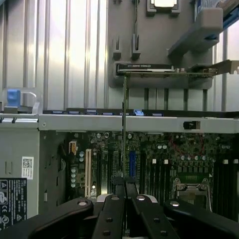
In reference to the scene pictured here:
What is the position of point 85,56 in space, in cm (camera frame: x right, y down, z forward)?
(-6.7, -12.4, 38.5)

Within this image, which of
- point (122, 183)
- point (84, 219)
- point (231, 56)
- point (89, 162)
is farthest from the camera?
point (231, 56)

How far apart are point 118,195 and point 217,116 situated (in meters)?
0.330

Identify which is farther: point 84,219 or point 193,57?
point 193,57

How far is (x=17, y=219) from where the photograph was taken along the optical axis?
0.217 m

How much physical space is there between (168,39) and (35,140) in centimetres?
31.3

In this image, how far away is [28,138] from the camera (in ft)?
0.716

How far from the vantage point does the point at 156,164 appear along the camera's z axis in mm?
372

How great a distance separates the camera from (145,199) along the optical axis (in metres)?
0.109

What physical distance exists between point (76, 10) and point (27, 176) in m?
0.325

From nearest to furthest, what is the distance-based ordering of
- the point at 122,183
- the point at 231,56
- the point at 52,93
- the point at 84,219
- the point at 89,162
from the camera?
the point at 84,219 → the point at 122,183 → the point at 89,162 → the point at 52,93 → the point at 231,56

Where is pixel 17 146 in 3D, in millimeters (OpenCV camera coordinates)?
(-115, 31, 217)

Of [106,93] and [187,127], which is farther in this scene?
[106,93]

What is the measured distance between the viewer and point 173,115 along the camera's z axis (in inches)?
14.81

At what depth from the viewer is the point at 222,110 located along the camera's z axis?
1.322 ft

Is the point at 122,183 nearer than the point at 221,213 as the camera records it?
Yes

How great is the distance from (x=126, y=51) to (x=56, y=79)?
0.147m

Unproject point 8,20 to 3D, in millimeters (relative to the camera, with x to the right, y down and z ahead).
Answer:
(-216, -193, 376)

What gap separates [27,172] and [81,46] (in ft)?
0.868

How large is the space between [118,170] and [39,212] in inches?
6.79

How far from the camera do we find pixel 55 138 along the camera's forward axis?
0.282m

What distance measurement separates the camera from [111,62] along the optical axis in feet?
1.253

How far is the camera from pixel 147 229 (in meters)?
0.076
